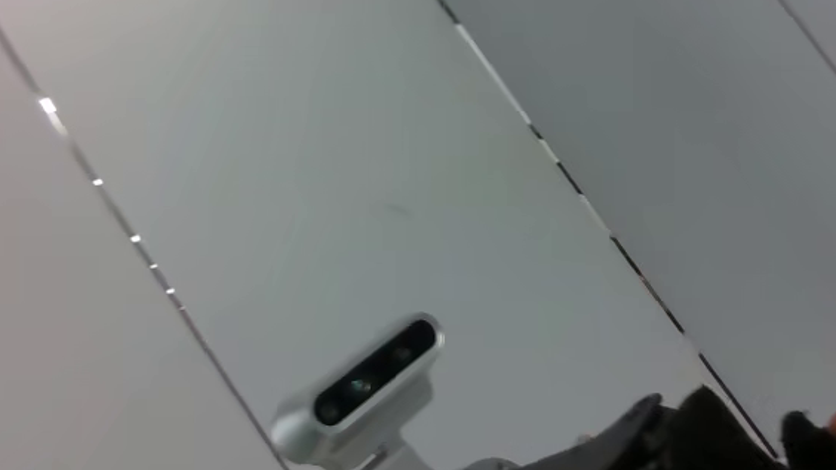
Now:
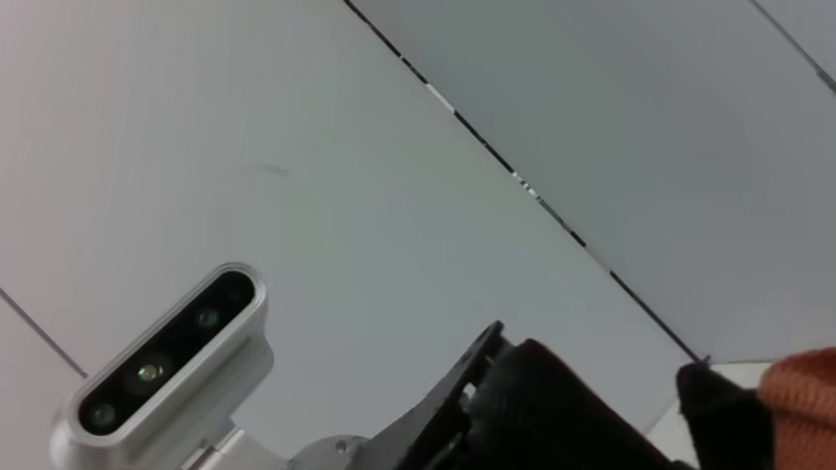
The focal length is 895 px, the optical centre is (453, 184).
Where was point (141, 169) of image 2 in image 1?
[298, 241]
